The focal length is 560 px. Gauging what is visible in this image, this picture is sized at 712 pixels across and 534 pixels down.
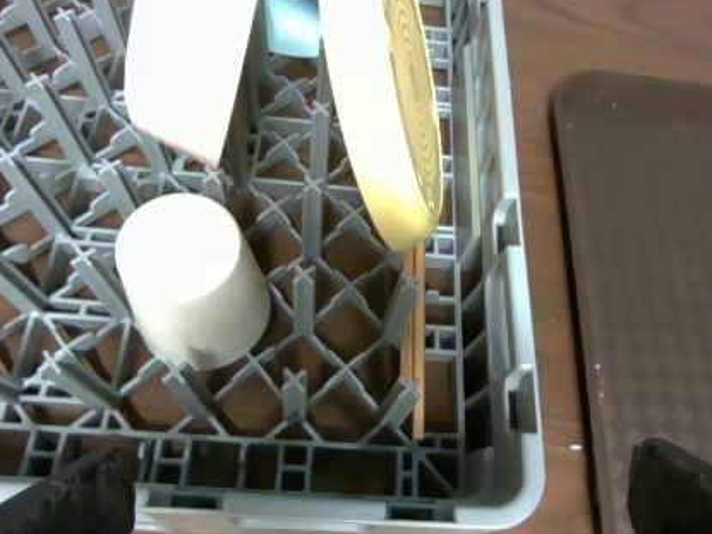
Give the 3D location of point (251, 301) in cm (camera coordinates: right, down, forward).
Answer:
(-5.6, 1.9, 30.1)

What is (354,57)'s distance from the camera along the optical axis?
0.762 feet

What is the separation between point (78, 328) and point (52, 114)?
129 millimetres

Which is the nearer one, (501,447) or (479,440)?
(501,447)

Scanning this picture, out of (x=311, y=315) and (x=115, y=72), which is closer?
(x=311, y=315)

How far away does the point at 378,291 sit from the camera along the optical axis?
1.214 ft

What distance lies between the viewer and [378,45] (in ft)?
0.766

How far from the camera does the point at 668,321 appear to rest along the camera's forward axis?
0.379m

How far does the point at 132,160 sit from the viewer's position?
1.305ft

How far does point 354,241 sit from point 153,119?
16.1 cm

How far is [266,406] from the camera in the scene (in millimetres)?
334

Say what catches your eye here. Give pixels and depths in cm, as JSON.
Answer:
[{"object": "cup", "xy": [193, 284], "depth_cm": 25.6}]

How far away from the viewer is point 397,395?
26.3 centimetres

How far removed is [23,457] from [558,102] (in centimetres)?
45.1

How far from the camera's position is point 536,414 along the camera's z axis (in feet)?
0.815

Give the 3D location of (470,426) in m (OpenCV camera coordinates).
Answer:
(0.067, 0.093, 0.322)

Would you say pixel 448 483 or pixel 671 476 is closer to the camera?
pixel 671 476

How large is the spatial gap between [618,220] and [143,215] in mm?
333
